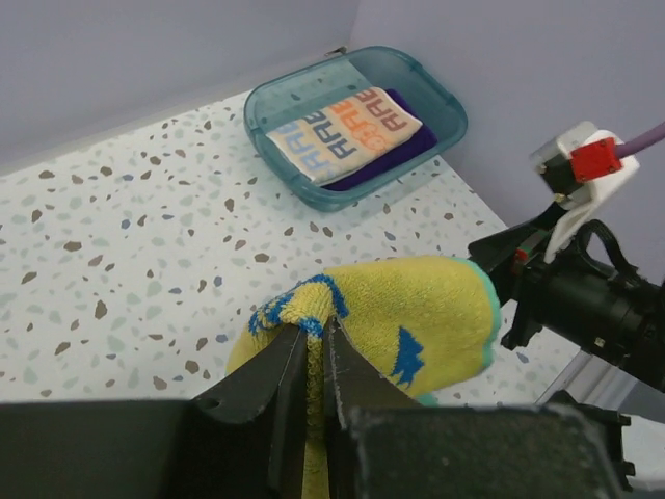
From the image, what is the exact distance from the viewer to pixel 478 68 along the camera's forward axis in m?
0.679

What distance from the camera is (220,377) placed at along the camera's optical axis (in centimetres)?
50.7

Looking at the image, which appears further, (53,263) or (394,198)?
(394,198)

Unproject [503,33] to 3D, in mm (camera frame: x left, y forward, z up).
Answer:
(-254, 621, 339)

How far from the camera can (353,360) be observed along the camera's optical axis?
3.81 inches

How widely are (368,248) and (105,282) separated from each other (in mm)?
374

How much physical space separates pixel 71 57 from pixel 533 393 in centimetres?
79.9

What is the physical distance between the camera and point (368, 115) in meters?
0.721

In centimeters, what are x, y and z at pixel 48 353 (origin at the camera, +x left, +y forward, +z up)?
(34.6, 47.6, -12.0)

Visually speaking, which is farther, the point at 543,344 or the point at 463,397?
the point at 543,344

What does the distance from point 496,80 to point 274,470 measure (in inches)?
29.03

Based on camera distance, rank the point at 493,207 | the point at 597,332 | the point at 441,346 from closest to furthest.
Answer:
the point at 441,346
the point at 597,332
the point at 493,207

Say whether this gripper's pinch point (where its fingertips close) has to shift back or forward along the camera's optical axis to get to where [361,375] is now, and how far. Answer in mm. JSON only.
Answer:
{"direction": "back", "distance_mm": 61}

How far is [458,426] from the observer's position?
32 mm

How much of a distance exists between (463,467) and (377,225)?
64.2 centimetres

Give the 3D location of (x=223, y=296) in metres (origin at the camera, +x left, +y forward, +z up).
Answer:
(0.158, 0.556, -0.060)

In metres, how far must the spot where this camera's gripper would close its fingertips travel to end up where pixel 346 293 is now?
0.017

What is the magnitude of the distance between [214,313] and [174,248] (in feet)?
0.370

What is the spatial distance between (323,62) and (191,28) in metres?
0.279

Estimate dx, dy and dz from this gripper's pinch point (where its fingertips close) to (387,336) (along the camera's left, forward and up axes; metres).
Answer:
(-0.029, 0.032, -0.013)

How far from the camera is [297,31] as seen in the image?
76.5 centimetres

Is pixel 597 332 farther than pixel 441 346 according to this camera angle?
Yes

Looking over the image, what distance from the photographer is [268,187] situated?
65.4cm

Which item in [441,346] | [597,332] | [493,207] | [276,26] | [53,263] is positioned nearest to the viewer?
[441,346]

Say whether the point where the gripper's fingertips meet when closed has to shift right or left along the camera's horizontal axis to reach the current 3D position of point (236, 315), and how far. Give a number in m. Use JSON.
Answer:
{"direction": "left", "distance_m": 0.131}

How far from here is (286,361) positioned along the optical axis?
96 millimetres

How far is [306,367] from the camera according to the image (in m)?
0.093
